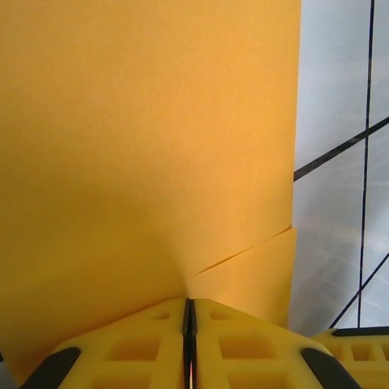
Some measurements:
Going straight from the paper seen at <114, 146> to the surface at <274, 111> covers 6.1 cm.
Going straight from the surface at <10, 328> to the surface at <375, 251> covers 21.4 cm.
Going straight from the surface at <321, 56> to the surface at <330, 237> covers 8.3 cm.
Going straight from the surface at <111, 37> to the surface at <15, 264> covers 4.9 cm.
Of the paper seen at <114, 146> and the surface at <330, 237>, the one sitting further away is the surface at <330, 237>.
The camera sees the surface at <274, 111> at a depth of 10.8 cm.
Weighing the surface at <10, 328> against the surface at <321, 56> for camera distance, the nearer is the surface at <10, 328>.
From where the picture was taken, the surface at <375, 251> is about 21.0 cm away.
